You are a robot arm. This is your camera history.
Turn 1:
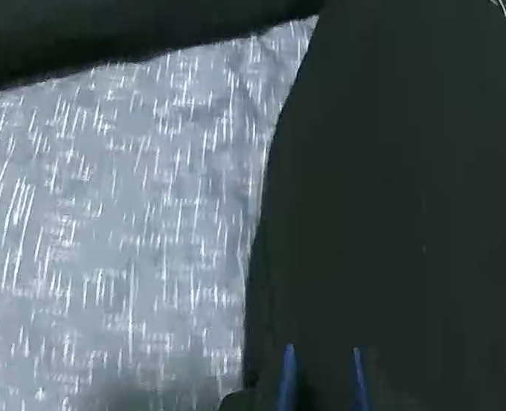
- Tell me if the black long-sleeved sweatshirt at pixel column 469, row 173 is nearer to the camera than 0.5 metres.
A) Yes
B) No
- A) Yes
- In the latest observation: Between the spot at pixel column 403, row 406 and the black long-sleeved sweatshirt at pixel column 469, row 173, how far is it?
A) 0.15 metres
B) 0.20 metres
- B) 0.20 metres
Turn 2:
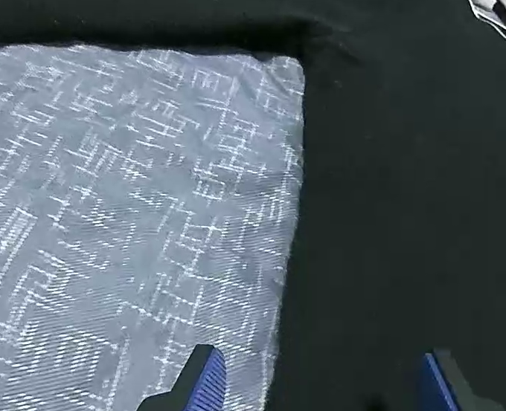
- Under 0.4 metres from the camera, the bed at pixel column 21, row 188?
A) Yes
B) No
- A) Yes
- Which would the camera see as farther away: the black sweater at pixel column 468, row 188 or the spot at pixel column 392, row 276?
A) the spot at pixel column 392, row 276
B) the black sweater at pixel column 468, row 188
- B) the black sweater at pixel column 468, row 188
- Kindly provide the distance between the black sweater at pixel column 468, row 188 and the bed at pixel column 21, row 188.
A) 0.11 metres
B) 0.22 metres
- B) 0.22 metres
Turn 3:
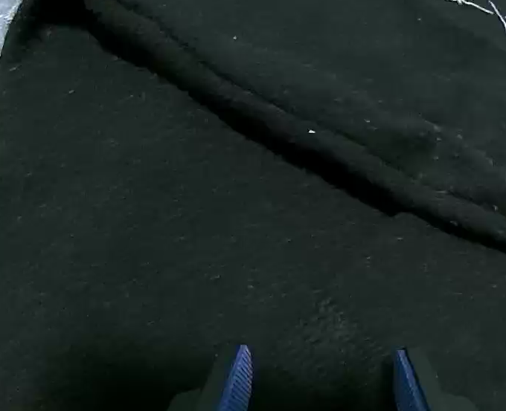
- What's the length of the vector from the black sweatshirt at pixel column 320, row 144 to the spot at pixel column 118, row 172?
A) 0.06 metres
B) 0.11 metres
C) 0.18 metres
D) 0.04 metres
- A) 0.06 metres
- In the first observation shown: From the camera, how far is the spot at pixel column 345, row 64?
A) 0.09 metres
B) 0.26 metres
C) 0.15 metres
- B) 0.26 metres
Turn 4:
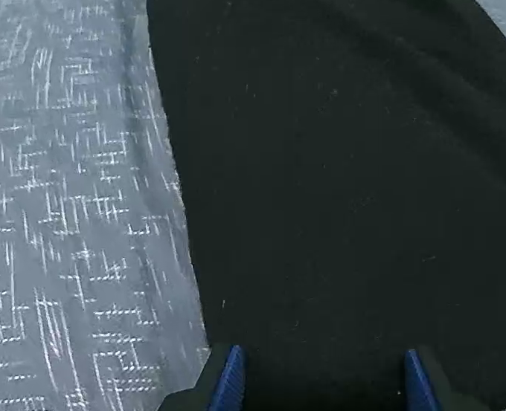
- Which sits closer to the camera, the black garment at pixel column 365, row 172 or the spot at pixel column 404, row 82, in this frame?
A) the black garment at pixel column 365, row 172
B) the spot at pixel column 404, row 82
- A) the black garment at pixel column 365, row 172
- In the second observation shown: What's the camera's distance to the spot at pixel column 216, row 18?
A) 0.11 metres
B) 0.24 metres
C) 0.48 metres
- B) 0.24 metres
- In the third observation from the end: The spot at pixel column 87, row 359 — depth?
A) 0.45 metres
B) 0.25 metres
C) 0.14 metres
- C) 0.14 metres
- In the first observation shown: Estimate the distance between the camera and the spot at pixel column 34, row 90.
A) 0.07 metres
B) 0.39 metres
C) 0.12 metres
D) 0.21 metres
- D) 0.21 metres
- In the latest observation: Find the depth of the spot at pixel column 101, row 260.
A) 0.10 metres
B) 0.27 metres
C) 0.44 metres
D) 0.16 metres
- D) 0.16 metres
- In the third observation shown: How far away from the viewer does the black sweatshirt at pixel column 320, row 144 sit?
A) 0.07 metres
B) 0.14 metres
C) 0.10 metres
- B) 0.14 metres
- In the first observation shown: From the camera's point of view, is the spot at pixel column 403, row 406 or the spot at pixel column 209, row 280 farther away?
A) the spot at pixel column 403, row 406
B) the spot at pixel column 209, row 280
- B) the spot at pixel column 209, row 280
